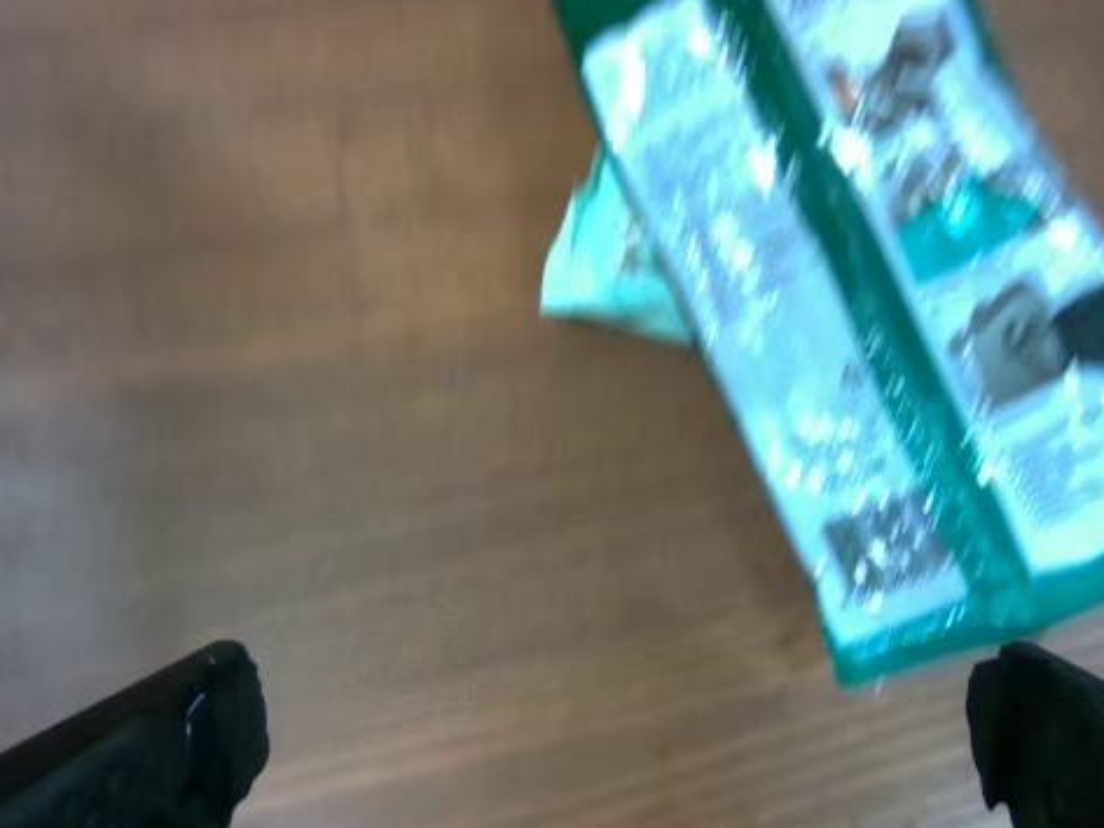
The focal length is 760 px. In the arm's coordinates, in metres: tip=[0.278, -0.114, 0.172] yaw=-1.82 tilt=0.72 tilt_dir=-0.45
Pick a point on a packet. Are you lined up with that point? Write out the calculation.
Packet: pixel (992, 480)
Going straight down, the gripper lands at: (534, 629)
Gap right in the picture ≈ 0.139 m
Gap up in the picture ≈ 0.049 m
Picture right, in the arm's axes = (cos(yaw), sin(yaw)) = (cos(-1.82), sin(-1.82)) = (-0.247, -0.969)
Picture up, in the arm's axes = (-sin(yaw), cos(yaw)) = (0.969, -0.247)
Move = gap right × picture right + gap up × picture up = 0.139 × (-0.247, -0.969) + 0.049 × (0.969, -0.247) = (0.013, -0.147) m
Goal = tip + move = (0.278, -0.114) + (0.013, -0.147) = (0.291, -0.261) m
Distance to move = √(0.013² + (-0.147)²) = 0.148 m
Lined up (within 0.02 m)? 0.148 ≥ 0.02, so no
